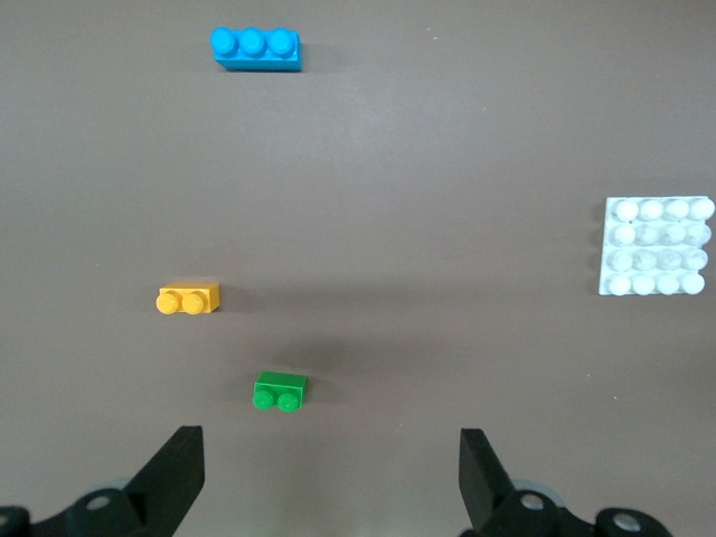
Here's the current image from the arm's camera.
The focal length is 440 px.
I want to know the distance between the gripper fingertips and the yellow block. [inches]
approx. 16.7 in
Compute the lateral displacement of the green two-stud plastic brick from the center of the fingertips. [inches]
left: 3.6 in
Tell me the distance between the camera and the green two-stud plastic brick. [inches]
approx. 21.9 in
